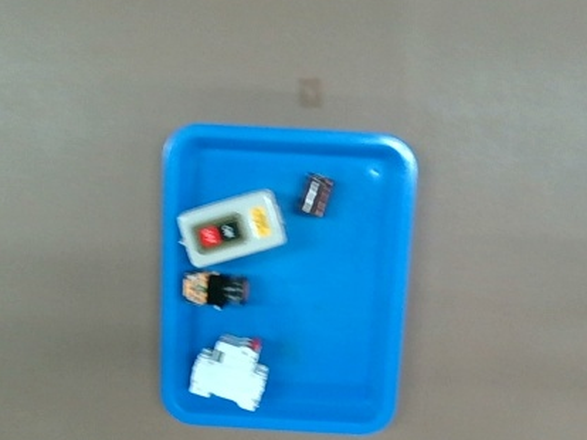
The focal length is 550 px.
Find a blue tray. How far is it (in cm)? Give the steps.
Pixel: (326, 303)
Opposite edges: (276, 430), (291, 129)
Apparent size = sqrt((291 - 276)^2 + (430 - 129)^2) = 301 px
True size: about 32.9 cm
Depth = focal length * true size / apparent size = 550 * 32.9 / 301 = 60.1 cm
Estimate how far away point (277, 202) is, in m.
0.60
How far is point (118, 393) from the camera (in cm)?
65.2
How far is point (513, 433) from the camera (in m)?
0.65
